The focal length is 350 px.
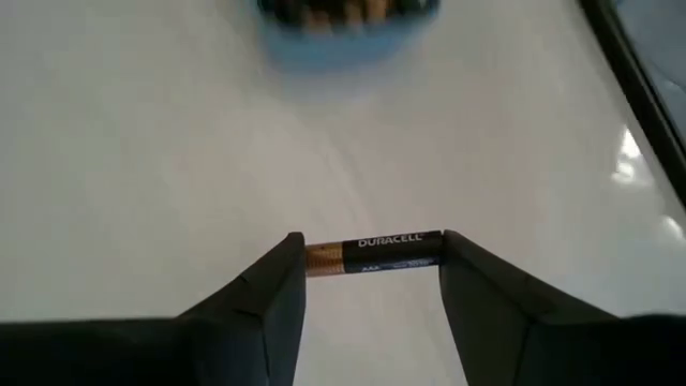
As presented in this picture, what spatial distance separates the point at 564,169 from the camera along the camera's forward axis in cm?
36.3

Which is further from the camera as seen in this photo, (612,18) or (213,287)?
(612,18)

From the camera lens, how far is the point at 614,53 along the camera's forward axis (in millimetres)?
396

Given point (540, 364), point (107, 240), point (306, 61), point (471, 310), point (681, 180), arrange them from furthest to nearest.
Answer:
point (681, 180) → point (306, 61) → point (107, 240) → point (471, 310) → point (540, 364)

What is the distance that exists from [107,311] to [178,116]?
16.0 centimetres

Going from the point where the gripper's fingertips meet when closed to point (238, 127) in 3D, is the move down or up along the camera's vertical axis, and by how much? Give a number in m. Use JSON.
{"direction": "up", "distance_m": 0.074}

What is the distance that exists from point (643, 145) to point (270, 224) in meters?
0.423

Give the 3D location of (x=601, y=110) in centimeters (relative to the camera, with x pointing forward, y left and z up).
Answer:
(38.6, -29.4, 9.1)

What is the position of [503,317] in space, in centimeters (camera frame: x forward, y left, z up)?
(6.9, -3.3, -2.5)

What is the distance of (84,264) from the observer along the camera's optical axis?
25.7 cm

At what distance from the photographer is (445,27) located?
0.360 meters

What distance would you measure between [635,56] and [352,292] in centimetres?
41.5

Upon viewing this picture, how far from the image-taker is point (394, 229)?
313mm

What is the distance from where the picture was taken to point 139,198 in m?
0.273

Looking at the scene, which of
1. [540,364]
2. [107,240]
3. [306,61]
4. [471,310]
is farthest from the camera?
[306,61]

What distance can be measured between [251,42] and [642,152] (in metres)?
0.439

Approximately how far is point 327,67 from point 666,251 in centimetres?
40.9

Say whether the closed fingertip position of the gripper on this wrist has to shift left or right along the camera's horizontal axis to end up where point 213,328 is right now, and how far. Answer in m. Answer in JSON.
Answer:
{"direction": "left", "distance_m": 0.026}

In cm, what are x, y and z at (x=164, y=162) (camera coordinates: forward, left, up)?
(28.1, 14.3, 2.4)

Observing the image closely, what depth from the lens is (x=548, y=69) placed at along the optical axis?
380 millimetres

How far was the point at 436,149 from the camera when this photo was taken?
0.336 metres

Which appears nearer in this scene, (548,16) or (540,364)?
(540,364)

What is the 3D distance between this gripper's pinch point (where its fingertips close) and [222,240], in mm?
203

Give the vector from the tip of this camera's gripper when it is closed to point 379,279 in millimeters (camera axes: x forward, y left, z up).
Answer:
(194, -24, -57)

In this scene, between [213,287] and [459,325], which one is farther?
[213,287]

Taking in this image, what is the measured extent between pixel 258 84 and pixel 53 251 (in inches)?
8.09

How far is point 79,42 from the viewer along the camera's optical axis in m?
0.282
